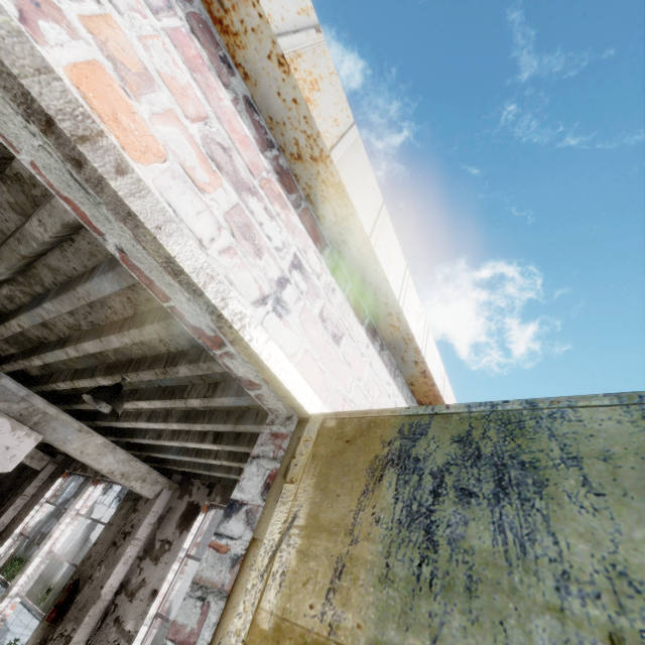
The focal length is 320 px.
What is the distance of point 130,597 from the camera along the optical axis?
5.20 metres

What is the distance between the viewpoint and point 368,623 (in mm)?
868

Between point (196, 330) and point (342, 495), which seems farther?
point (196, 330)

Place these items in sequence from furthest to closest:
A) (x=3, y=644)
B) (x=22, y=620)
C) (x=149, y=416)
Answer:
(x=22, y=620) > (x=3, y=644) > (x=149, y=416)

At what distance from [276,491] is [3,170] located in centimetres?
278

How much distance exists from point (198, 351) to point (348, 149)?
219cm

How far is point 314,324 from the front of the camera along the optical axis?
1.80 meters

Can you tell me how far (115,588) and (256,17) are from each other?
7.75 m

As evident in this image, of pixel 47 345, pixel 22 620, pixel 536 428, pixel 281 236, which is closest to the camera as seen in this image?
pixel 536 428

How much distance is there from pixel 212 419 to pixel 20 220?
2686mm

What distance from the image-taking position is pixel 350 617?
2.96ft

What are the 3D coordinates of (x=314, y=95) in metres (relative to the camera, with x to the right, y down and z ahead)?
(-0.04, -1.18, 1.68)

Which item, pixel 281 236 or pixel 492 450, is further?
pixel 281 236

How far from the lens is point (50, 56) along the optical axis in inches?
35.4

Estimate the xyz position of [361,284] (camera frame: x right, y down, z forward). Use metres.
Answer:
(0.27, -0.27, 2.27)

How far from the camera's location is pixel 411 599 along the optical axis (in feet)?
2.80

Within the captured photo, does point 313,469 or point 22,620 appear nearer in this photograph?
point 313,469

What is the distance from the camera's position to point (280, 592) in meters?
1.06

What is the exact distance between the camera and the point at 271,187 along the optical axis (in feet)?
5.43

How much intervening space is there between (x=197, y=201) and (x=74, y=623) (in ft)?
23.9

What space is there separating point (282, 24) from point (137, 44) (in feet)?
2.39

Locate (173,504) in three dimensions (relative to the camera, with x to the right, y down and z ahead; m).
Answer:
(-2.88, 3.52, 6.24)

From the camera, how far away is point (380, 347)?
2.51 m
